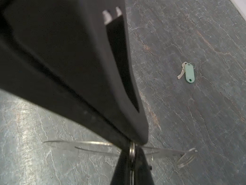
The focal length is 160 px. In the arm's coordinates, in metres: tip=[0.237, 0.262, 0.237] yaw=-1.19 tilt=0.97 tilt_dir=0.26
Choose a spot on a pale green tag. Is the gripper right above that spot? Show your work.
Pale green tag: at (189, 74)
Where the gripper would land: (109, 159)
Gap right in the picture ~ 0.186 m
Gap up in the picture ~ 0.175 m
Picture right, in the arm's axes = (cos(yaw), sin(yaw)) = (cos(-1.19), sin(-1.19)) = (0.372, -0.928)
Picture up, in the arm's axes = (-sin(yaw), cos(yaw)) = (0.928, 0.372)
Move = gap right * picture right + gap up * picture up = 0.186 * (0.372, -0.928) + 0.175 * (0.928, 0.372) = (0.232, -0.108) m
Goal = tip + move = (0.237, 0.262) + (0.232, -0.108) = (0.469, 0.154) m
Length of the move = sqrt(0.232**2 + (-0.108)**2) = 0.256 m
Lined up (within 0.02 m)? 0.256 >= 0.02, so no
